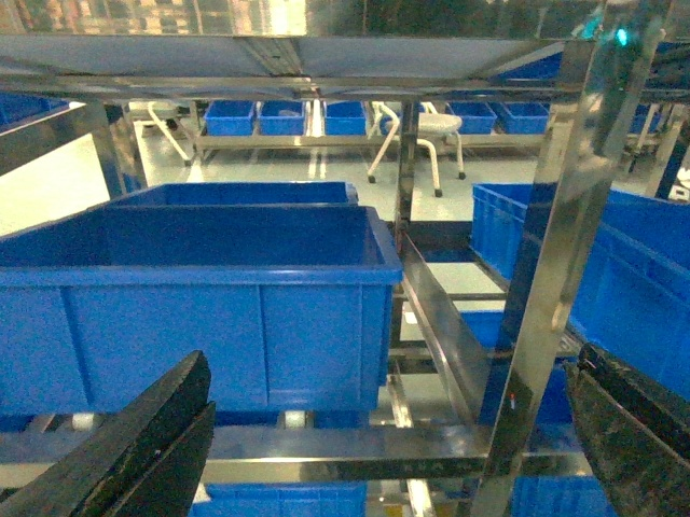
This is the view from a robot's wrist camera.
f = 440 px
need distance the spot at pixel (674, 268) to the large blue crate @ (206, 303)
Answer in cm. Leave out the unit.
47.0
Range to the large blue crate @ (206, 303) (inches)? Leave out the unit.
16.5
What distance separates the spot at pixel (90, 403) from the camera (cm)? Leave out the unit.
46.0
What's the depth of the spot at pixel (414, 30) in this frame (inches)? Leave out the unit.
9.7
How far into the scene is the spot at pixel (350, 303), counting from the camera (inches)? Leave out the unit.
16.7
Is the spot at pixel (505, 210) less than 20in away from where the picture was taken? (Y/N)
N
